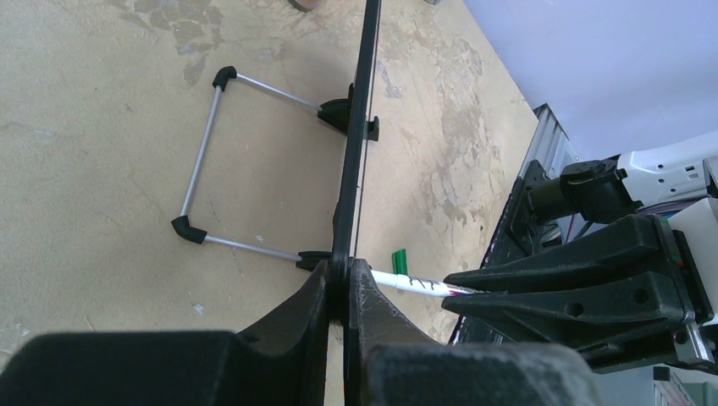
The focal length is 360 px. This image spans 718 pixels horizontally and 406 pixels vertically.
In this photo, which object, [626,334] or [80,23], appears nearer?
[626,334]

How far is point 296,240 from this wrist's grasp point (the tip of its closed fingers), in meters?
0.182

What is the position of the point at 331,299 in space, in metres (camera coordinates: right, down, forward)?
(-0.011, 0.031, 0.121)

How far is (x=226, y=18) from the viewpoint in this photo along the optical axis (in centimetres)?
34.1

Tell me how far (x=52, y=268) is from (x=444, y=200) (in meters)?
0.390

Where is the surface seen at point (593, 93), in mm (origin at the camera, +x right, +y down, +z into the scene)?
(455, -225, 714)

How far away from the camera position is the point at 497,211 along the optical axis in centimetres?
54.8

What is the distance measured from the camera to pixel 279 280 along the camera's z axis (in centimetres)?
30.3

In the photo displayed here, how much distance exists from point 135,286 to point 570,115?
0.825 meters

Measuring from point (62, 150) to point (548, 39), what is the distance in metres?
0.772

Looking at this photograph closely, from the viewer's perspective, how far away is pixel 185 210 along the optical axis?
0.269 meters

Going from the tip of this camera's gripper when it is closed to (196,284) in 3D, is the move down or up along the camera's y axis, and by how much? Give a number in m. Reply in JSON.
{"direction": "down", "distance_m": 0.031}

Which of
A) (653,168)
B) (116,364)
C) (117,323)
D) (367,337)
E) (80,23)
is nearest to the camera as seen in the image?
(116,364)

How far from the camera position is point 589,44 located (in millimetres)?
664

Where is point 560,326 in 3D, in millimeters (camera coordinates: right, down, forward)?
(122, 74, 224)

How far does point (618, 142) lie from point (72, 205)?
0.896 m

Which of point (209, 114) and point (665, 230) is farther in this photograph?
point (209, 114)

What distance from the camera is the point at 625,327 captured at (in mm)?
189

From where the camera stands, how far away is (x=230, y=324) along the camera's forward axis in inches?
10.58

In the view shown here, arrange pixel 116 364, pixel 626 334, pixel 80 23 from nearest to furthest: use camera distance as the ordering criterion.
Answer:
1. pixel 116 364
2. pixel 626 334
3. pixel 80 23

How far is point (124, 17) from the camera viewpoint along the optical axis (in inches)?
11.12

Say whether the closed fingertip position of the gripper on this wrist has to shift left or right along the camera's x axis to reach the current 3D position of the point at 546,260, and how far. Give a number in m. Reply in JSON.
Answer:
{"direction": "right", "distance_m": 0.121}

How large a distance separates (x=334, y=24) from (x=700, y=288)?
1.369 ft

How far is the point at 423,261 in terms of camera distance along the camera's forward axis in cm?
41.8

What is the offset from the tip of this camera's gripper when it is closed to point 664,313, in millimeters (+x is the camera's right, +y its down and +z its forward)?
(147, 25, 18)

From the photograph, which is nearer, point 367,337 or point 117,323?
point 367,337

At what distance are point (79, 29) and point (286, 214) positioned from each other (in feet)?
0.666
